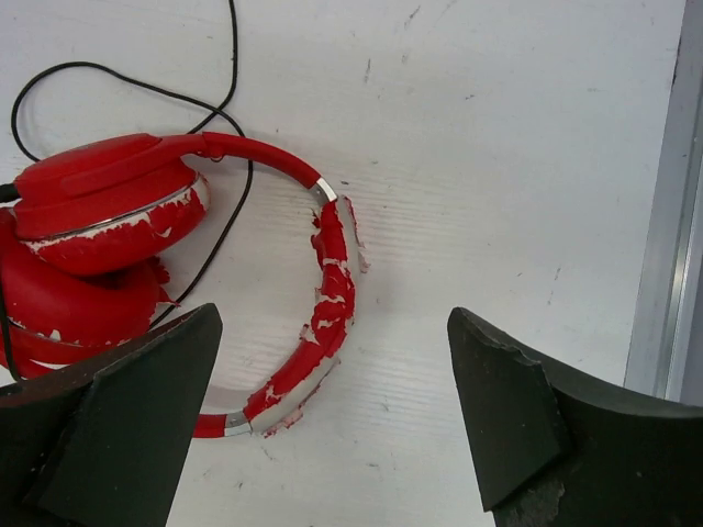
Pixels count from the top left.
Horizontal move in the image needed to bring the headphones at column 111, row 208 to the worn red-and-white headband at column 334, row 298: right.
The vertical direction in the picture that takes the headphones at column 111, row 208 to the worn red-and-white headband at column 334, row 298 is down.
